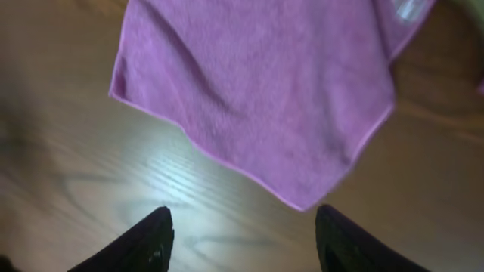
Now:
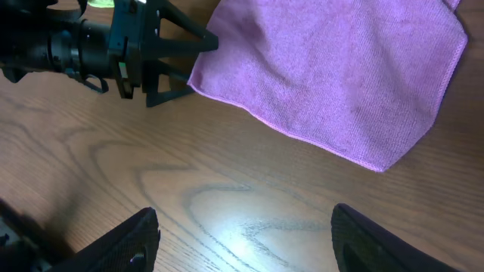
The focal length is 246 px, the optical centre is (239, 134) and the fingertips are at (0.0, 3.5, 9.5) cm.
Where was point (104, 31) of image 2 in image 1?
out of view
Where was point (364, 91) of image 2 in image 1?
[301, 137]
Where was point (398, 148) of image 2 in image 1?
[320, 194]
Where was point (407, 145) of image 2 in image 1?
[325, 192]
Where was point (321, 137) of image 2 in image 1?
[256, 172]
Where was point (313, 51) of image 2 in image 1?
[256, 75]
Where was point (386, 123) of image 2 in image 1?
[314, 171]
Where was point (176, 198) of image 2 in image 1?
[112, 211]
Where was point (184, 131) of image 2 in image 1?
[112, 142]
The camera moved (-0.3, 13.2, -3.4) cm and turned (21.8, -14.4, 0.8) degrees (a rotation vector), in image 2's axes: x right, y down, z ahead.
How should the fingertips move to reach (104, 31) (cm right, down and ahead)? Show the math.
Match in image 1: out of view, so can't triangulate
Estimated depth ≈ 24.0 cm
Right of the camera ≈ -13.3 cm
Down from the camera ≈ -10.2 cm
From the fingertips = (right, down, depth) − fingertips = (-13.3, -10.2, 24.0) − (0.0, 3.5, 9.5) = (-13.3, -13.7, 14.5) cm
Between the fingers? no
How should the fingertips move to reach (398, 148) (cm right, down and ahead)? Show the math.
Match in image 1: (320, 194)
Lens distortion: small
With the camera's turn undone = (320, 194) rotated by (-21.8, 14.4, -0.8) degrees = (427, 327)
Parallax in y = 327 − 148 = 179 px
Pixels from centre = 327 − 134 = 193 px
Depth = (focal length × move down − pixels from centre × move ahead) / parallax = (246 × 13.2 − 193 × (-3.4)) / 179 = (3247.2 − (-656.2)) / 179 = 3903.4 / 179 = 21.8 cm
Right of the camera ≈ 14.3 cm
Down from the camera ≈ 1.2 cm
From the fingertips = (right, down, depth) − fingertips = (14.3, 1.2, 21.8) − (0.0, 3.5, 9.5) = (14.3, -2.3, 12.3) cm
Between the fingers? no
